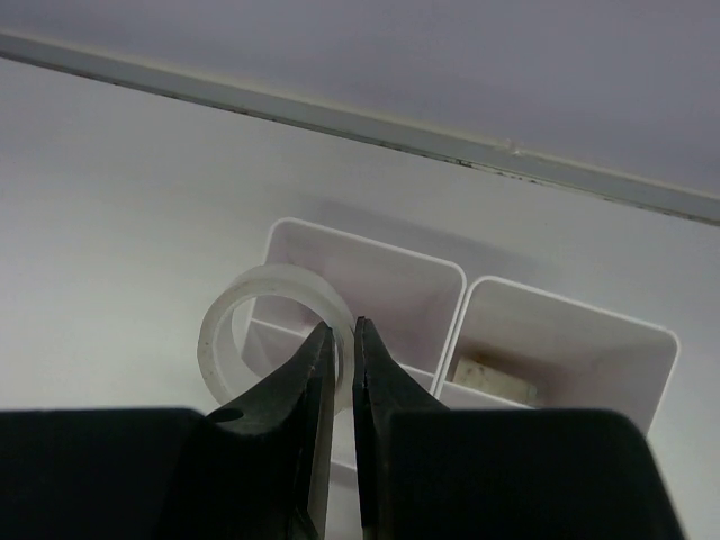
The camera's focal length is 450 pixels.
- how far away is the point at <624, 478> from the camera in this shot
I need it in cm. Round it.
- 3 centimetres or so.
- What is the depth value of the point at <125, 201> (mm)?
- I'd say 376 millimetres.
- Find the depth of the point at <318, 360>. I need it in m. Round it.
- Maybe 0.11 metres.
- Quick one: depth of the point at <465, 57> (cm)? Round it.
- About 34 centimetres.
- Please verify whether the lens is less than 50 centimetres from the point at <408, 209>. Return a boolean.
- True
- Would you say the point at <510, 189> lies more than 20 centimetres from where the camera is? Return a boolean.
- True
